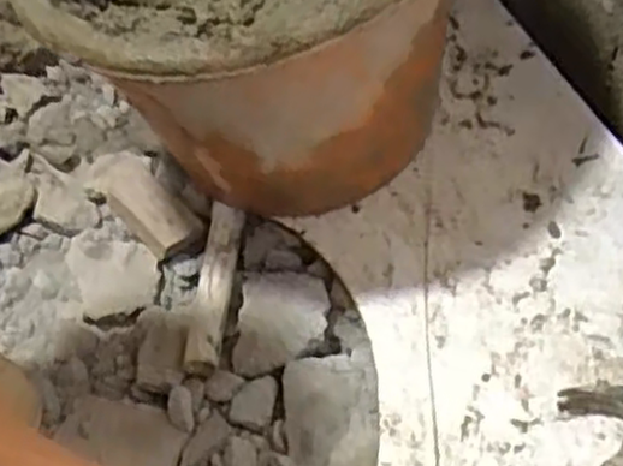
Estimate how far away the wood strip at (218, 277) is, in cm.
61.3
